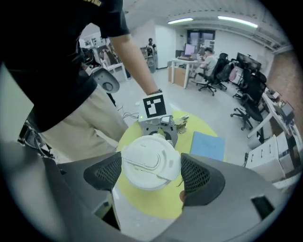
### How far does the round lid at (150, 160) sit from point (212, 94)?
Approx. 250.4 cm.

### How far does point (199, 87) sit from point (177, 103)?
Approx. 119.6 cm.

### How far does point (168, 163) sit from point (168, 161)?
Approx. 0.3 cm.

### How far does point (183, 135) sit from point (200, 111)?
Approx. 134.8 cm.

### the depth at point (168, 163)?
Approx. 8.4 cm.

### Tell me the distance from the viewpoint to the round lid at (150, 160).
Approx. 8.8 cm.

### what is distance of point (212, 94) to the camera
Approx. 165.3 cm.

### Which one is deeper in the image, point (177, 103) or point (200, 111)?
Point (177, 103).

